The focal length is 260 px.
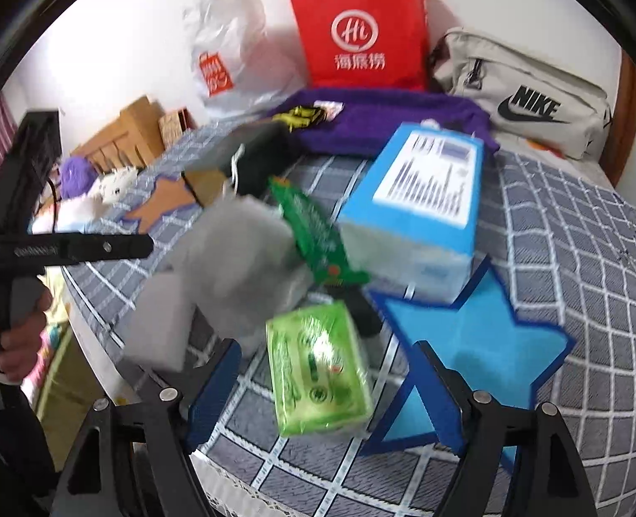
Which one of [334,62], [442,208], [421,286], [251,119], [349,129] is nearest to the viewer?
[442,208]

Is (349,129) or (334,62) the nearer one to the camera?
(349,129)

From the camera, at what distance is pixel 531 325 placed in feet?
0.446

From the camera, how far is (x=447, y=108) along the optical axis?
1.131 ft

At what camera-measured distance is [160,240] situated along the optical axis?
0.278 meters

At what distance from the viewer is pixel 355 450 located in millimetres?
121

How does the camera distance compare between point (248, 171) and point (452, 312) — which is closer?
point (452, 312)

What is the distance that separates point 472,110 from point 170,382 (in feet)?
1.670

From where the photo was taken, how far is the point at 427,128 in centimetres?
21.5

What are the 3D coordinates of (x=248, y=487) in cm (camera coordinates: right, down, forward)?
(-4.6, 14.2, 11.0)

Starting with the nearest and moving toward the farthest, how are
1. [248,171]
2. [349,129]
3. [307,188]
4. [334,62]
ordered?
[248,171], [307,188], [349,129], [334,62]

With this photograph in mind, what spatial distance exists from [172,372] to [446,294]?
220 millimetres

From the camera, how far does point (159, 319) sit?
168mm

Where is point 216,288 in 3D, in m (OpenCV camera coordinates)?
(-0.076, 0.022, 0.183)

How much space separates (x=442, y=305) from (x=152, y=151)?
1.085 m

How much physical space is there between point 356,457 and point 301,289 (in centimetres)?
12.7

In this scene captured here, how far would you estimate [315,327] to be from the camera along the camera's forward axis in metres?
0.152

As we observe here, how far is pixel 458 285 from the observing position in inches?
6.00

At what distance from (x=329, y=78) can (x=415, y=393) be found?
0.531 metres

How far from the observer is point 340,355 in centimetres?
13.9

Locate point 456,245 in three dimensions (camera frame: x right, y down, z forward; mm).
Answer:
(80, -9, 135)

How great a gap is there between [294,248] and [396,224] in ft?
0.273

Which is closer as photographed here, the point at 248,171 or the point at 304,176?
the point at 248,171
